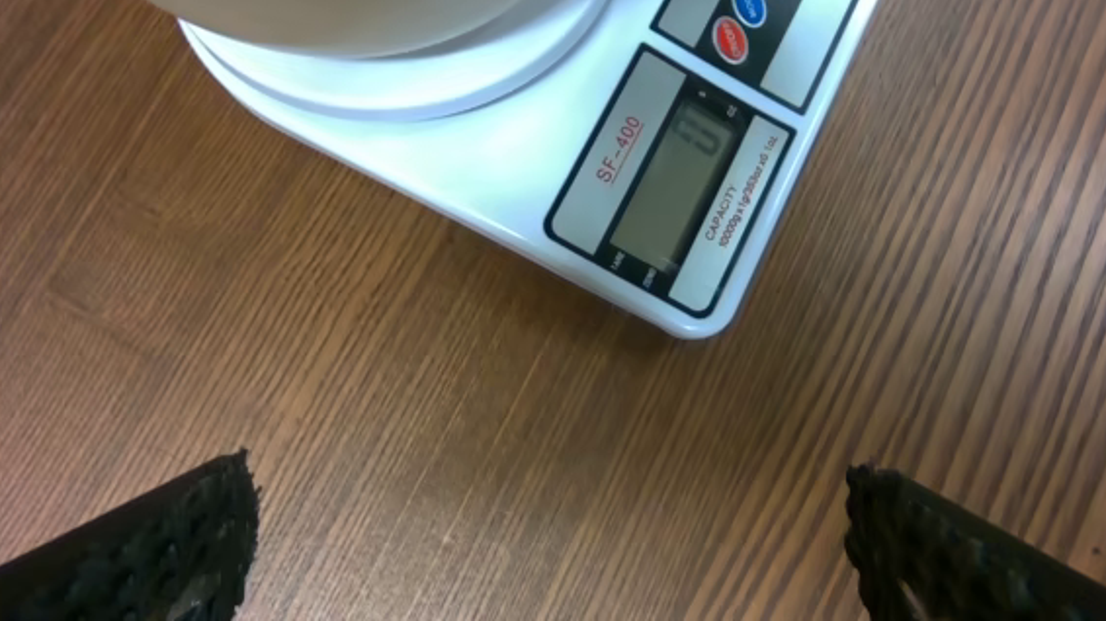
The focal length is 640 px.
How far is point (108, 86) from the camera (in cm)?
21.0
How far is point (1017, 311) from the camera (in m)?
0.206
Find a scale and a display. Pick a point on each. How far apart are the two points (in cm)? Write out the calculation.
Scale: pixel (596, 129), depth ≈ 18.8 cm
Display: pixel (657, 221), depth ≈ 18.7 cm
Gap across the image ≈ 3.2 cm
Depth gap = 18.8 - 18.7 = 0.1 cm
Distance = sqrt(gap across the image^2 + depth gap^2) = sqrt(3.2^2 + 0.1^2) = 3.2 cm
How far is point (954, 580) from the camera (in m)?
0.073
